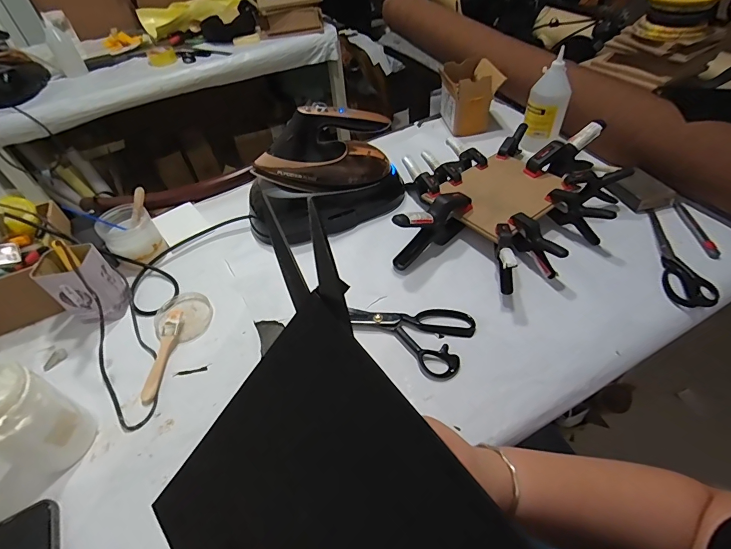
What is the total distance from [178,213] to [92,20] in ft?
5.688

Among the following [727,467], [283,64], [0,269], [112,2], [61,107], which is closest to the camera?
[0,269]

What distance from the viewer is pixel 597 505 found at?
1.000 feet

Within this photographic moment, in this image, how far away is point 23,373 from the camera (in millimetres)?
412

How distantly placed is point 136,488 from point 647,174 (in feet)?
3.030

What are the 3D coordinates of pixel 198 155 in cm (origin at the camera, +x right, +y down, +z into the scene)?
(-87.6, -62.6, 200.5)

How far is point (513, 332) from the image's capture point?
0.549 m

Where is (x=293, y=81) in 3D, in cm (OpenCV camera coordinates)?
(-40.3, -107.7, 212.9)

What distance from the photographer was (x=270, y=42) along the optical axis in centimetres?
152.2

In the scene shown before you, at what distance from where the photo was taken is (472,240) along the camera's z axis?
0.663 m

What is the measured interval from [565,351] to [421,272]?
0.240 m

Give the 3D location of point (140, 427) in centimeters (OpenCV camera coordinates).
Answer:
(-28.8, 19.6, 48.9)

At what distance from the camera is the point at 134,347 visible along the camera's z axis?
57.1 centimetres

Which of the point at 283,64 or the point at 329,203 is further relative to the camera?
the point at 283,64

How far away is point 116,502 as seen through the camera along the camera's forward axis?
1.415ft

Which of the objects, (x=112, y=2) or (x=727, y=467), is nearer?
(x=727, y=467)

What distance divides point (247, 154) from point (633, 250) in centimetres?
195.5

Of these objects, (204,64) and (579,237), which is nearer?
(579,237)

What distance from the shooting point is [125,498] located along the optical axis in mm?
433

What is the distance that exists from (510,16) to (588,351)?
1.125 meters

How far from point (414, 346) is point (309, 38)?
1.509m

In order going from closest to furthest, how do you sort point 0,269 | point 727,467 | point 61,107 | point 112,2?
point 0,269 → point 727,467 → point 61,107 → point 112,2

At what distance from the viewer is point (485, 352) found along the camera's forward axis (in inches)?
20.91
